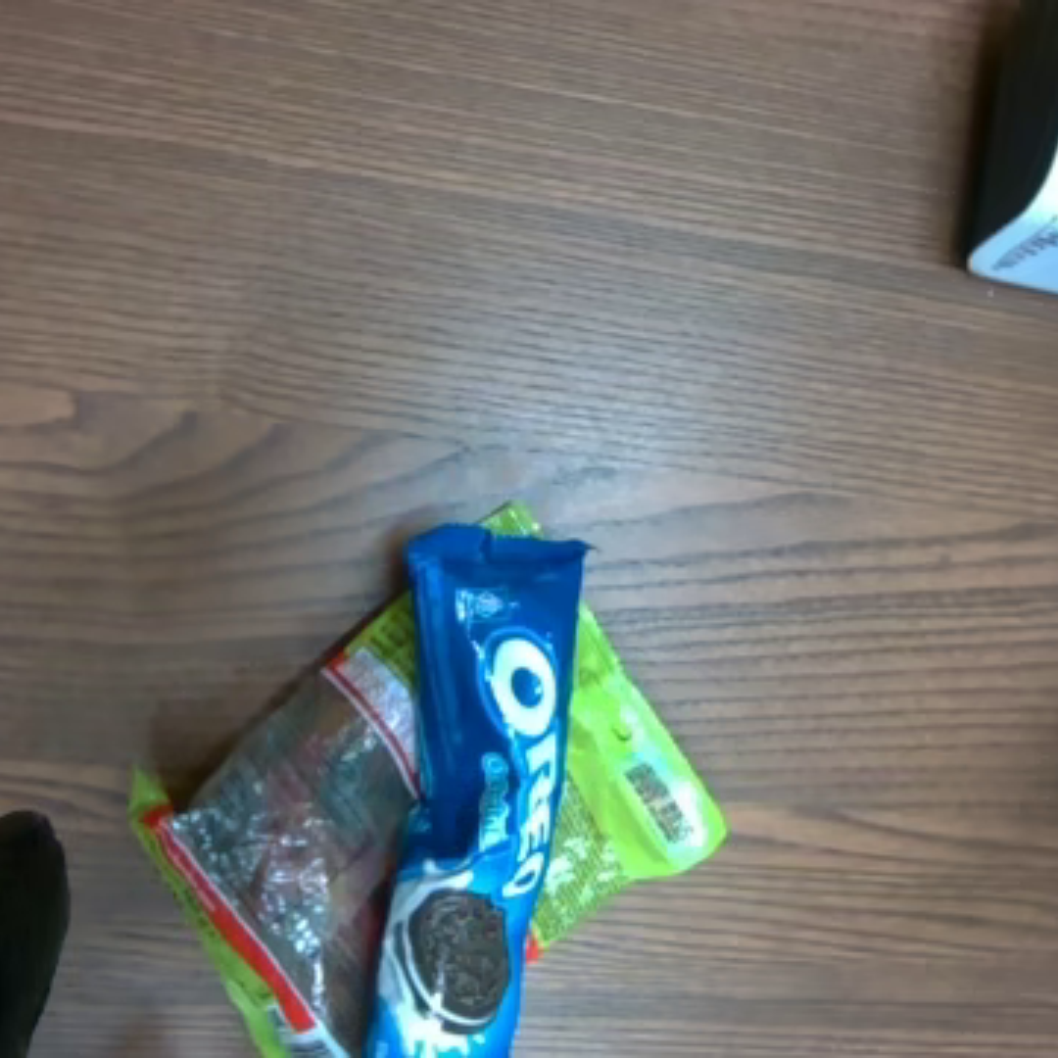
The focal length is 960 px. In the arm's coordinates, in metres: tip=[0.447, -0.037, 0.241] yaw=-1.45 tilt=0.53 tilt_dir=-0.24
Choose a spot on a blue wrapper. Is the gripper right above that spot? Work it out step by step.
Blue wrapper: at (495, 583)
Where the gripper would land: (420, 664)
Gap right in the image: about 0.021 m
Gap up in the image: about 0.026 m
Image right, in the arm's axes = (cos(yaw), sin(yaw)) = (cos(-1.45), sin(-1.45)) = (0.121, -0.993)
Image up, in the arm's axes = (-sin(yaw), cos(yaw)) = (0.993, 0.121)
Move = gap right * image right + gap up * image up = 0.021 * (0.121, -0.993) + 0.026 * (0.993, 0.121) = (0.028, -0.018) m
Goal = tip + move = (0.447, -0.037) + (0.028, -0.018) = (0.475, -0.055) m
Distance to move = sqrt(0.028^2 + (-0.018)^2) = 0.033 m
Lined up (within 0.02 m)? 0.033 >= 0.02, so no
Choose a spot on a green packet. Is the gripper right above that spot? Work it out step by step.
Green packet: at (277, 850)
Where the gripper would land: (420, 664)
Gap right in the image: about -0.042 m
Gap up in the image: about -0.058 m
Image right, in the arm's axes = (cos(yaw), sin(yaw)) = (cos(-1.45), sin(-1.45)) = (0.121, -0.993)
Image up, in the arm's axes = (-sin(yaw), cos(yaw)) = (0.993, 0.121)
Move = gap right * image right + gap up * image up = -0.042 * (0.121, -0.993) + (-0.058) * (0.993, 0.121) = (-0.063, 0.035) m
Goal = tip + move = (0.447, -0.037) + (-0.063, 0.035) = (0.384, -0.002) m
Distance to move = sqrt((-0.063)^2 + 0.035^2) = 0.072 m
Lined up (within 0.02 m)? 0.072 >= 0.02, so no
